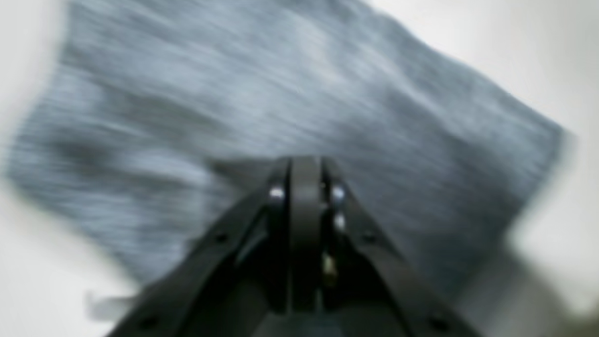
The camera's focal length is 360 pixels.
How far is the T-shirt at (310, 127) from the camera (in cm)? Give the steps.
Physical size ≈ 27.0 cm
Edge pixels: (30, 114), (560, 140)
Apparent size = √((560 - 30)² + (140 - 114)²) = 531 px
Distance from the camera = focal length · physical size / apparent size = 360 · 27.0 / 531 = 18.3 cm
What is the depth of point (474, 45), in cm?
18.4
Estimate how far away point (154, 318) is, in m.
0.063
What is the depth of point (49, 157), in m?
0.190
